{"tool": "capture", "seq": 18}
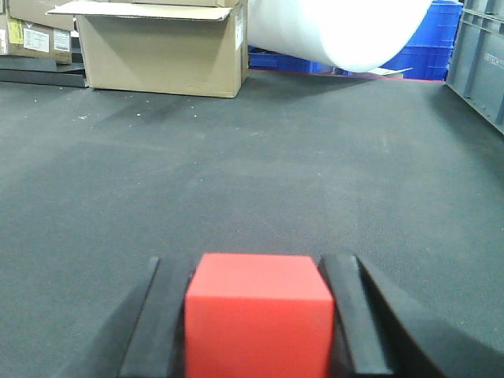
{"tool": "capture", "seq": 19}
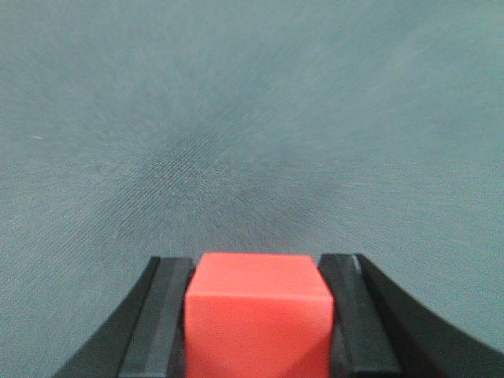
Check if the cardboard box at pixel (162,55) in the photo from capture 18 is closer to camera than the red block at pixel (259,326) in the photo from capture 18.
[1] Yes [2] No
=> [2]
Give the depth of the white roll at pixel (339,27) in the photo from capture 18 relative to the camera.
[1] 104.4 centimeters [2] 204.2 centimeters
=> [1]
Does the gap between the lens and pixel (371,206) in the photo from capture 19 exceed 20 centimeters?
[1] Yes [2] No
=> [1]
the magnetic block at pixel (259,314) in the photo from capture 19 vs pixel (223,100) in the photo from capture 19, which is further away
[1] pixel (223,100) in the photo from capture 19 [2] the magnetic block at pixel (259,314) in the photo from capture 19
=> [1]
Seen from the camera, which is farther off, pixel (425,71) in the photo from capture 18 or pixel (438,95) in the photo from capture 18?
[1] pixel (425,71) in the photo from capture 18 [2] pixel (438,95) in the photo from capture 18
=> [1]
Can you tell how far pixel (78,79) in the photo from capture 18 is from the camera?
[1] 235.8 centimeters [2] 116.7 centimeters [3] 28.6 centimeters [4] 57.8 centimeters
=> [2]
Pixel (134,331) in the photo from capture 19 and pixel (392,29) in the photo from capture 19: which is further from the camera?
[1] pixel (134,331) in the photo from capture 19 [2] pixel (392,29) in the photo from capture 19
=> [2]
